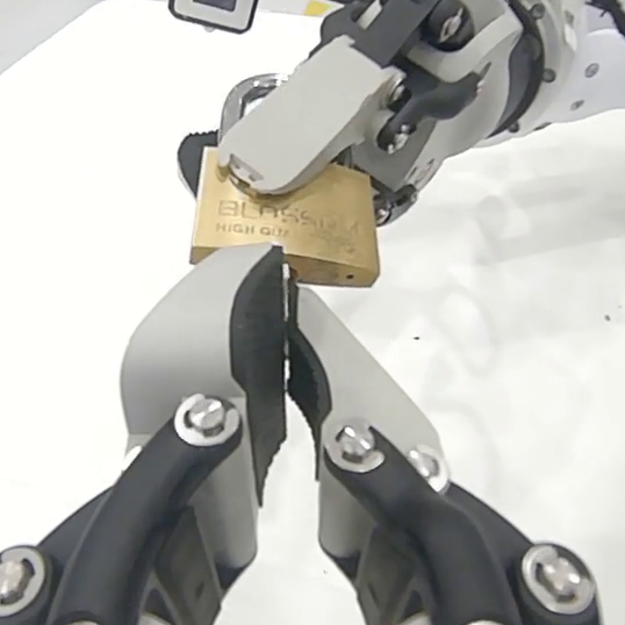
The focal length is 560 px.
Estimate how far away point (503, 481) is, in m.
0.262
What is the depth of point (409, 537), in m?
0.077
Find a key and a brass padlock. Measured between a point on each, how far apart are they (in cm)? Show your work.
Key: at (288, 275), depth ≈ 13.2 cm
Brass padlock: at (284, 225), depth ≈ 13.0 cm
Difference across the image ≈ 1.2 cm
Depth difference = 13.2 − 13.0 = 0.2 cm
Distance = √(difference across the image² + depth difference²) = √(1.2² + 0.2²) = 1.2 cm
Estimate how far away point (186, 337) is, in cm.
10.3
